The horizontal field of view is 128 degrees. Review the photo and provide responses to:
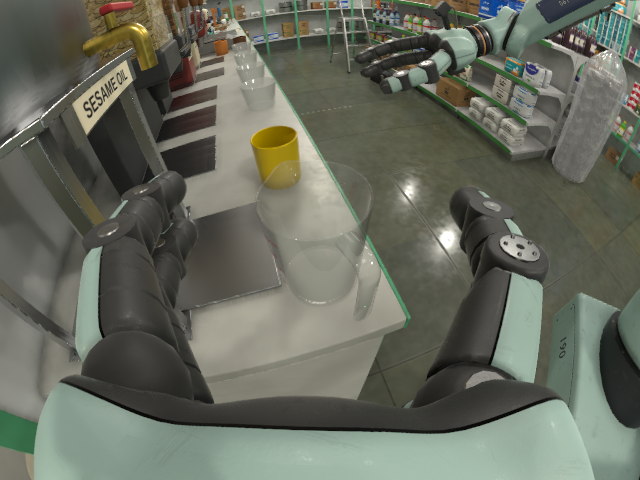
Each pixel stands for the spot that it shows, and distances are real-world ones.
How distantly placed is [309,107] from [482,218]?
9.753ft

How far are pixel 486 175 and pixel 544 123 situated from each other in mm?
812

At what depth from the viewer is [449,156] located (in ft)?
6.812

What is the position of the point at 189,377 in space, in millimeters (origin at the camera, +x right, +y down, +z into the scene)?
(-28, 29, 51)

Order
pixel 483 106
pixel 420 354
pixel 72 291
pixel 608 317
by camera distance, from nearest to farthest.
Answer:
pixel 608 317, pixel 72 291, pixel 420 354, pixel 483 106

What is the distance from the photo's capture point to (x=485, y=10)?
1.697 metres

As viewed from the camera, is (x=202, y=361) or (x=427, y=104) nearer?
(x=202, y=361)

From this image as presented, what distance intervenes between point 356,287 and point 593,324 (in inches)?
13.87

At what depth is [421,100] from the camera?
2826 millimetres

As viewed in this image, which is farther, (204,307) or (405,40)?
(405,40)

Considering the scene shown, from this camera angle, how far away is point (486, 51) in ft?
1.156

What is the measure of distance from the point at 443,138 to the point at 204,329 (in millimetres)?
2500

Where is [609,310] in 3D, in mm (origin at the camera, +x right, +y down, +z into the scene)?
(426, 104, 258)

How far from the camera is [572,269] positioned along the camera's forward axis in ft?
4.308

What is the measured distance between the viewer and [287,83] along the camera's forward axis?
3331 mm

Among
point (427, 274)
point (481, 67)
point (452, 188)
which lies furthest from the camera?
point (481, 67)

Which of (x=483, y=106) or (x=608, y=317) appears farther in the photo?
(x=483, y=106)

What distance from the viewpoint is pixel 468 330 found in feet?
0.206

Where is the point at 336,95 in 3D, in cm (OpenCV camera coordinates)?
(18.6, -162.6, 294.2)

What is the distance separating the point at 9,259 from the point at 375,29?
6.656 meters

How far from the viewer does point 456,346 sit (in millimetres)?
61

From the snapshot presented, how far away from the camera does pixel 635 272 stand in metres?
1.205

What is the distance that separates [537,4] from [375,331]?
1.868 feet
